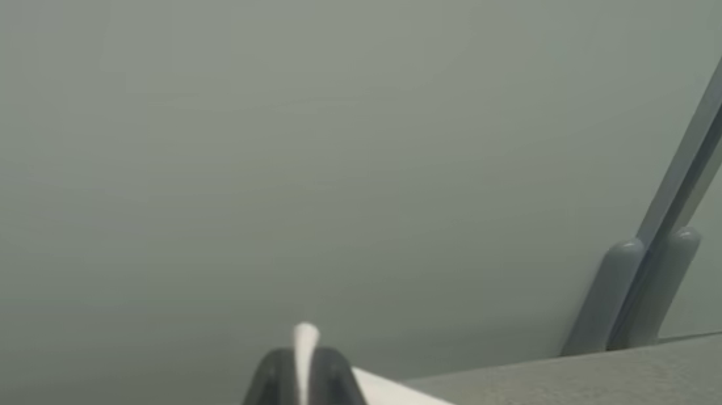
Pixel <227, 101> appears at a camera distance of 34.5 cm.
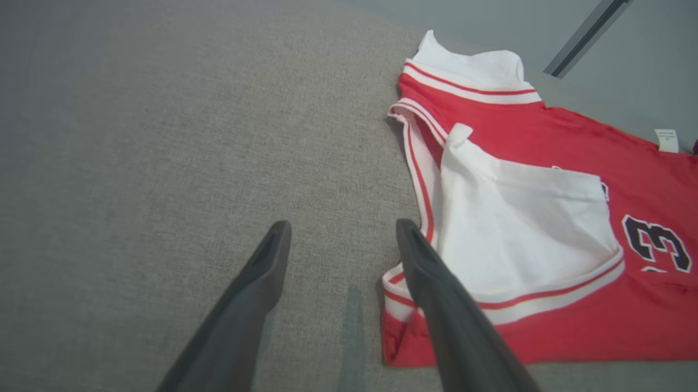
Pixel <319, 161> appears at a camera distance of 18.1 cm.
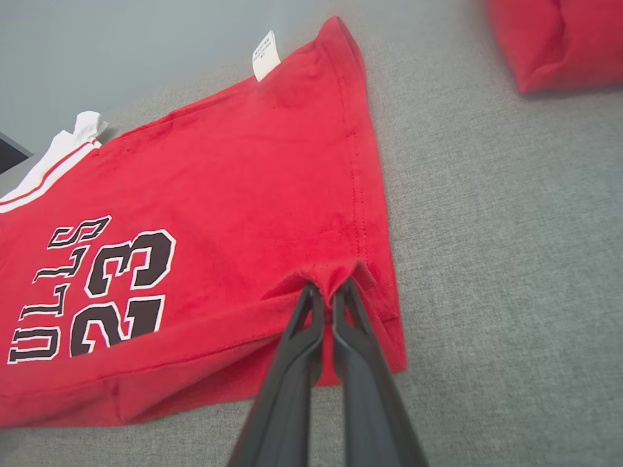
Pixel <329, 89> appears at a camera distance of 23.6 cm.
